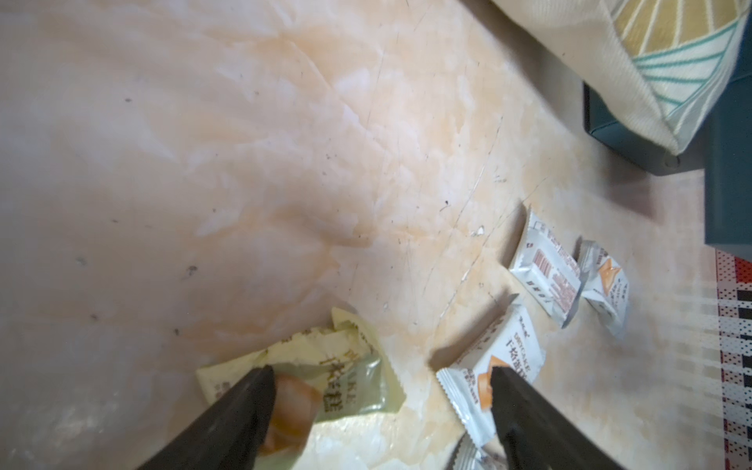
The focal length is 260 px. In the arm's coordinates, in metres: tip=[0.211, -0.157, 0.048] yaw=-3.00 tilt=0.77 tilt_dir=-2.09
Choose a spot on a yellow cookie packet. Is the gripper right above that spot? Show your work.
Yellow cookie packet: pixel (346, 357)
Going straight down, the gripper lands at: (361, 367)
Error right in the image ~ -0.007 m
Error up in the image ~ 0.004 m
Image right, in the arm's axes = (cos(yaw), sin(yaw)) = (cos(-3.00), sin(-3.00)) = (-0.990, -0.141)
Image up, in the arm's axes = (-sin(yaw), cos(yaw)) = (0.141, -0.990)
Move = error right * image right + error up * image up = -0.007 * (-0.990, -0.141) + 0.004 * (0.141, -0.990) = (0.007, -0.003) m
New position = tip + move = (0.211, -0.157) + (0.007, -0.003) = (0.218, -0.160) m
Distance to move = sqrt(0.007**2 + (-0.003)**2) = 0.008 m
Lined up (within 0.02 m)? 0.008 < 0.02, so yes
